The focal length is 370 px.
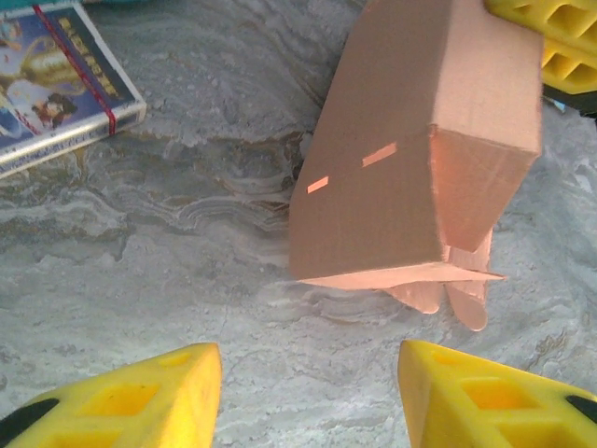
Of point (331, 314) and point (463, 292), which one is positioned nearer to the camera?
point (331, 314)

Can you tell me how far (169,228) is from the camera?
0.19m

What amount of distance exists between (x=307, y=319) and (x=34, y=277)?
0.14m

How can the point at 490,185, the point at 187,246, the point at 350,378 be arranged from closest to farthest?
the point at 490,185, the point at 187,246, the point at 350,378

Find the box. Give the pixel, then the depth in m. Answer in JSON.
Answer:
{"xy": [401, 150], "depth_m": 0.137}

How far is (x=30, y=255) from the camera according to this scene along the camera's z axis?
15.6 cm

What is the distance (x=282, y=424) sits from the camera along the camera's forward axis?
0.626 ft

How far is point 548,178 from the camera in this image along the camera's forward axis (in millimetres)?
383

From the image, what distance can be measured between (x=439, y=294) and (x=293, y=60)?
7.68 inches

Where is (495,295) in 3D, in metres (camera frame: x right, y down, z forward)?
(0.158, 0.058, 0.297)

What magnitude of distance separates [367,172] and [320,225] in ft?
0.14

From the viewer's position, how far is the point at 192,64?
215 mm

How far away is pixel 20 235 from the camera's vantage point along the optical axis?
0.16 metres

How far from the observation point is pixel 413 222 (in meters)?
0.13

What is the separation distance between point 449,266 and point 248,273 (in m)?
0.11

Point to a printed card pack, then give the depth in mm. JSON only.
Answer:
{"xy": [56, 84], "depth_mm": 159}

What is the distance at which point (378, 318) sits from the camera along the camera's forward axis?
23.6 centimetres

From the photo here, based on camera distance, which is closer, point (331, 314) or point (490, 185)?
point (490, 185)

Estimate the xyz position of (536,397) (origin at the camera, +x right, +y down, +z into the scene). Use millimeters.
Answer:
(40, 30, 62)
